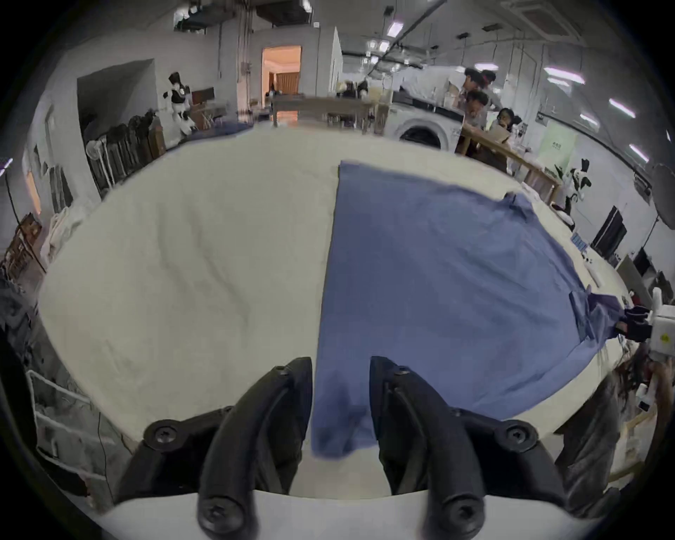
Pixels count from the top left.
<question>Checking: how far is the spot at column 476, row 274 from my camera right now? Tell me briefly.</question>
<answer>I'd say 23.2 cm.</answer>
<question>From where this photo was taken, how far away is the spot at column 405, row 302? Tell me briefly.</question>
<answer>19.5 cm from the camera.</answer>
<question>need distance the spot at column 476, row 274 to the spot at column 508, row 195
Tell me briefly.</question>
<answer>My estimate is 39.4 cm.</answer>
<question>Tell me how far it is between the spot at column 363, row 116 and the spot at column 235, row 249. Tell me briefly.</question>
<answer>That's roughly 161.1 cm.</answer>
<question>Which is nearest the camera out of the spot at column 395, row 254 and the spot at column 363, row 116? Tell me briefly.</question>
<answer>The spot at column 395, row 254, it seems.</answer>
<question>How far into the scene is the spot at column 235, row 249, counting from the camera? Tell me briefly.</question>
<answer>Somewhere near 21.7 cm.</answer>
